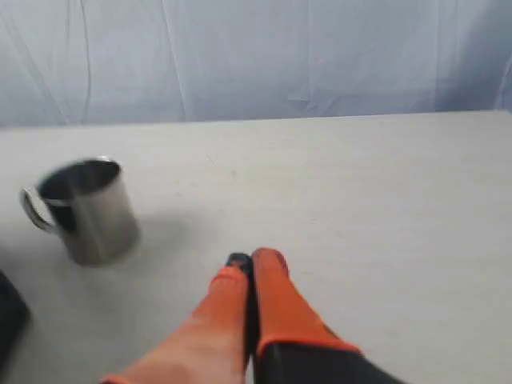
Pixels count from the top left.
Is the mug @ [86, 210] to your left, gripper-wise?
Yes

How far ahead, along the approach direction, is the mug @ [86, 210] from the gripper fingers? Tell me briefly.
24.9 cm forward.

